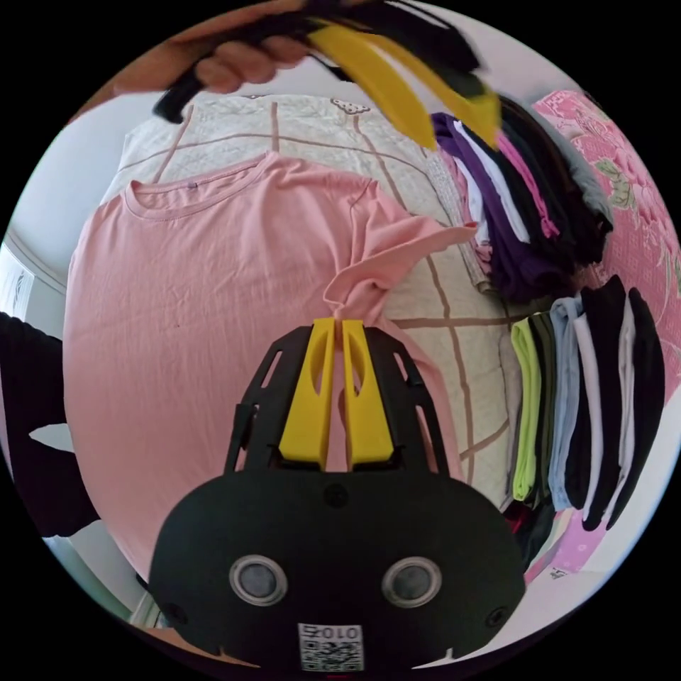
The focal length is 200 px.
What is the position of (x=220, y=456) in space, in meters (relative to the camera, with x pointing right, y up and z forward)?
(-0.100, -0.089, 0.132)

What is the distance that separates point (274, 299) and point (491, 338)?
0.32 metres

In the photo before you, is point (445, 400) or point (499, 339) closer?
point (445, 400)

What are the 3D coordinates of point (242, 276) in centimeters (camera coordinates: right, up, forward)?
(-9.2, 6.8, 16.6)

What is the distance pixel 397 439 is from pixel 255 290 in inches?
6.52

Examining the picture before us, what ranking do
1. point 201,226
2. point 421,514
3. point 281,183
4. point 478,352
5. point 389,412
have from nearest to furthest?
point 421,514 → point 389,412 → point 201,226 → point 281,183 → point 478,352

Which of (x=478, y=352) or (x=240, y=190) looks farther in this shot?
(x=478, y=352)

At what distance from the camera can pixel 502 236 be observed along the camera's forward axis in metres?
0.20

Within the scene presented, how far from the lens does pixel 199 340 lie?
5.69 inches

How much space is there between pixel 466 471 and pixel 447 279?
0.27 metres

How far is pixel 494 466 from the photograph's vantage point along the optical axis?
22.8 centimetres

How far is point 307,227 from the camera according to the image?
0.19 meters

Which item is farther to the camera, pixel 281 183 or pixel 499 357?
pixel 499 357

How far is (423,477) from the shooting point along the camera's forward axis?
4.8 cm

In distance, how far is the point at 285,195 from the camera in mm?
191

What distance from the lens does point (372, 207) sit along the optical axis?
0.695 feet

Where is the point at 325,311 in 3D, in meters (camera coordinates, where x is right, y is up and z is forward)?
(-0.014, 0.035, 0.179)

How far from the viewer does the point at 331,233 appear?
19.5cm

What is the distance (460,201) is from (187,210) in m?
0.41

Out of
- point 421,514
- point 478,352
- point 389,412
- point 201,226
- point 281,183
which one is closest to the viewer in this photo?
point 421,514

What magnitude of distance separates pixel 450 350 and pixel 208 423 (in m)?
0.27

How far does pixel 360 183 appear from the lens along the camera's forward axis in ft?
0.69

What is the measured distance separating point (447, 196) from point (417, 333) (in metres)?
0.29
